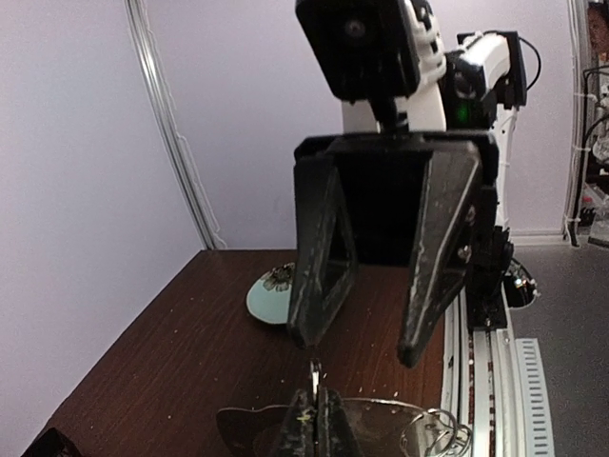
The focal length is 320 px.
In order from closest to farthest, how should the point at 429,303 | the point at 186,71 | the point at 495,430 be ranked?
the point at 429,303 → the point at 495,430 → the point at 186,71

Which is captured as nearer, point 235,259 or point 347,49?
point 347,49

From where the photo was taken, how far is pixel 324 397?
8.4cm

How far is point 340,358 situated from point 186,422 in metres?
0.277

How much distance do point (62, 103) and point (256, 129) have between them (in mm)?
482

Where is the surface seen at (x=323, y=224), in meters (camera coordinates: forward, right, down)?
(0.121, 0.004, -0.005)

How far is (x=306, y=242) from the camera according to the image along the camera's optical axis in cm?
11.9

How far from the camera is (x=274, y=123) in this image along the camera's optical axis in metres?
0.731

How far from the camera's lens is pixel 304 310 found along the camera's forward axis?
107mm

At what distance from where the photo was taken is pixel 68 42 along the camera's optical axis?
49.7 cm

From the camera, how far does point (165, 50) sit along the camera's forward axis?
0.703 m

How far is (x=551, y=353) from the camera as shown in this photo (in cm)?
38.0

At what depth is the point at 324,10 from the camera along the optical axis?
0.085 m

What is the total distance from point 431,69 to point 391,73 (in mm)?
31

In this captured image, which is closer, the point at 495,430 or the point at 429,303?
the point at 429,303

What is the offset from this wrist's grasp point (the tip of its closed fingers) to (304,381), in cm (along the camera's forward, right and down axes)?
(37.7, -1.4, 17.3)

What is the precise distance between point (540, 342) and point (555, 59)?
537 mm

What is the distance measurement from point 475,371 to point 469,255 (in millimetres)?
365

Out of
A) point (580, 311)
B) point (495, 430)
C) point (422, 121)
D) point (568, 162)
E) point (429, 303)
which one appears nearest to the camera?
point (429, 303)

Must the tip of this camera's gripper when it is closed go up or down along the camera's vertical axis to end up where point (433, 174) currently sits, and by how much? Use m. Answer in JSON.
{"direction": "up", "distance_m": 0.076}

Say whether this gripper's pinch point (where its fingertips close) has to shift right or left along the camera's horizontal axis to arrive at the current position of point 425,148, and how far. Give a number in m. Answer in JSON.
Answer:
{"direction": "right", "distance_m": 0.045}

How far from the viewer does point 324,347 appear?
1.723ft

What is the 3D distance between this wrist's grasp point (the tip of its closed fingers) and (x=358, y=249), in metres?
0.089

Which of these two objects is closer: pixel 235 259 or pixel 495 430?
pixel 495 430

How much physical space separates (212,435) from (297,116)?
662 mm

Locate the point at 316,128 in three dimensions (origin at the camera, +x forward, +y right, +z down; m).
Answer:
(0.704, 0.006, -0.252)

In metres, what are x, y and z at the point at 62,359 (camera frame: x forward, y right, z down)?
(0.503, -0.535, 0.257)
